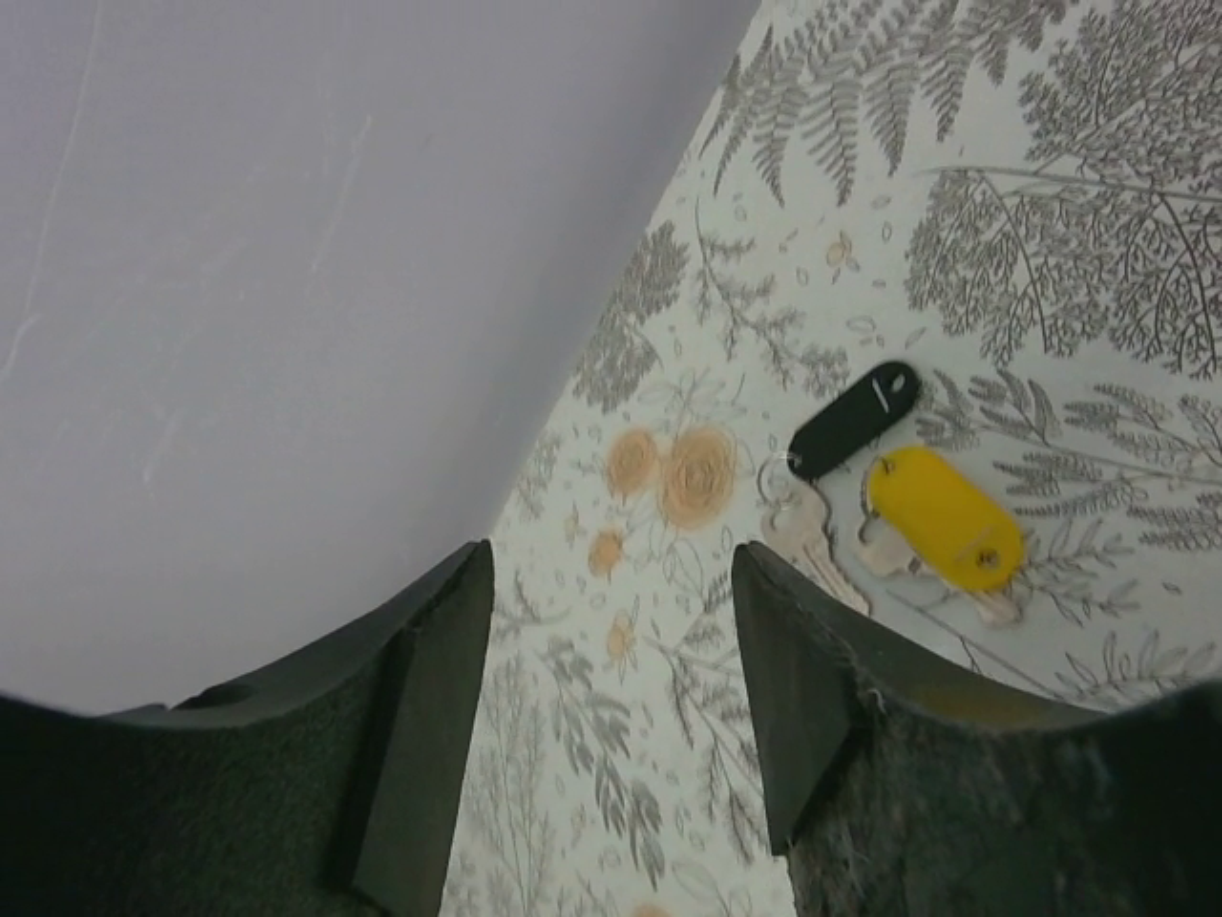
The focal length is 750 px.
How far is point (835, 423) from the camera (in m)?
0.23
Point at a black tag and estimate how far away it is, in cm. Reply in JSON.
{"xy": [871, 405], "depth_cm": 22.5}
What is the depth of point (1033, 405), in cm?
19.1
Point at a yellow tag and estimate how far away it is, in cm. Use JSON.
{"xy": [961, 533], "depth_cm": 19.4}
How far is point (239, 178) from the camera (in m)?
0.33
